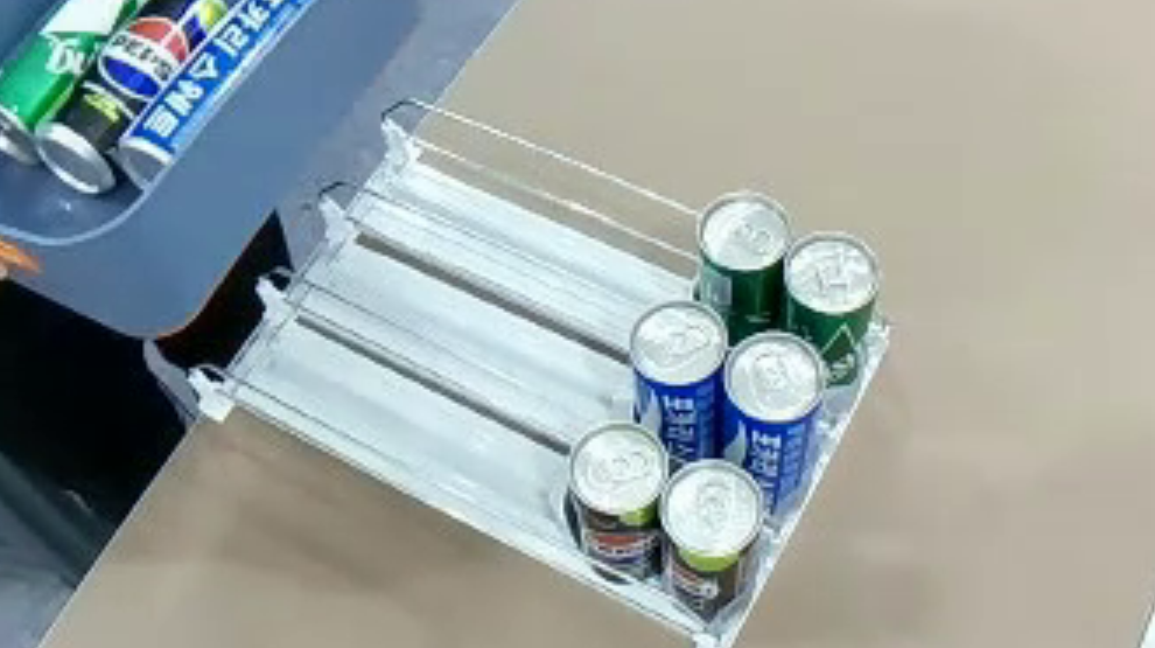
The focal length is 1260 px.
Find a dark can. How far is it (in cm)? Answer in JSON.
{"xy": [712, 502], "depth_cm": 62.3}
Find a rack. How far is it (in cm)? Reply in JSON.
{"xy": [442, 345], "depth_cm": 81.7}
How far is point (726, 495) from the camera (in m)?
0.62
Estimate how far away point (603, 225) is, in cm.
85.0
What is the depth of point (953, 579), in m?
0.72
